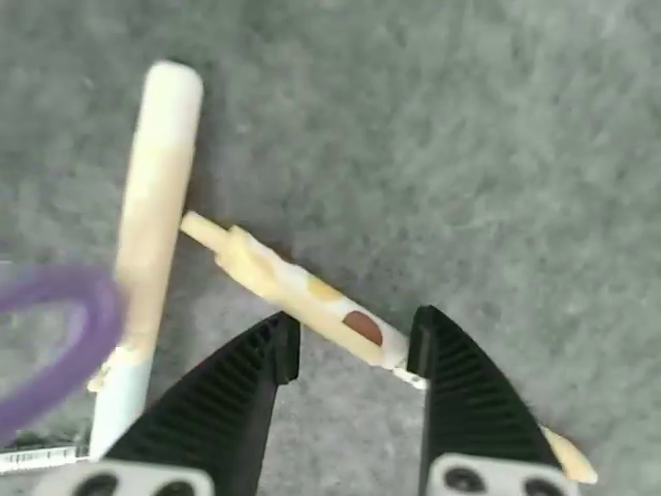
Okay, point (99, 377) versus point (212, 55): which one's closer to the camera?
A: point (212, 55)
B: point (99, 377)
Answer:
A
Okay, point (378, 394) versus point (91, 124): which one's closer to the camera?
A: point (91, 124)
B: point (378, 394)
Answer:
A
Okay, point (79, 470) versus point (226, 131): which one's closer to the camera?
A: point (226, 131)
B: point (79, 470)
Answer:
B
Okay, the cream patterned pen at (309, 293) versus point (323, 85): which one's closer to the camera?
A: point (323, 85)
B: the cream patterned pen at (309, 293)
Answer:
A
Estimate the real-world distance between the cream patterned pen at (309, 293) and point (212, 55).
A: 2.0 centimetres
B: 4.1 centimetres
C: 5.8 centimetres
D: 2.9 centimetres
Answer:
C
